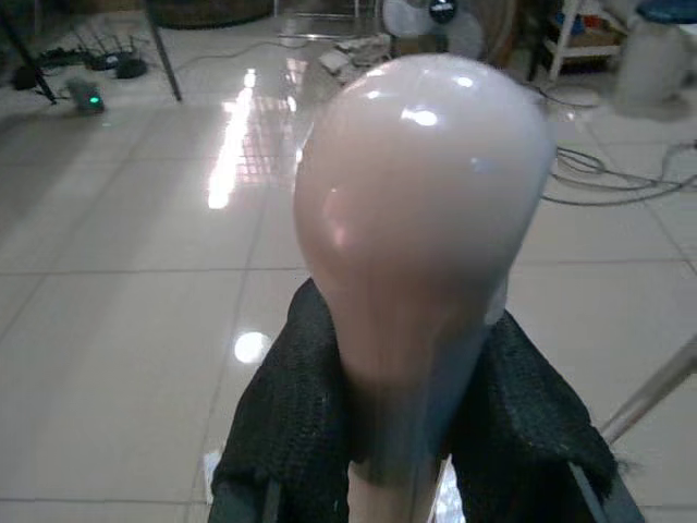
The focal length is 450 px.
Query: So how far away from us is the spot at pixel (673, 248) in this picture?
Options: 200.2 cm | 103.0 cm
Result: 103.0 cm
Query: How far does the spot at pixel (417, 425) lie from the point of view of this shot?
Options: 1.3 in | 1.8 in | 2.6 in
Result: 2.6 in
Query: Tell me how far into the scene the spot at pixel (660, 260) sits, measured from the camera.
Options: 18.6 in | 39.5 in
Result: 39.5 in
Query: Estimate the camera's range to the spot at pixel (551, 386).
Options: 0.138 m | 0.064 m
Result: 0.064 m
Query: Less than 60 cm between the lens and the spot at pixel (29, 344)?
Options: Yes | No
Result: No
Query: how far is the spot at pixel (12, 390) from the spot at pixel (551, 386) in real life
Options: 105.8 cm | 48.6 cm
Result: 105.8 cm
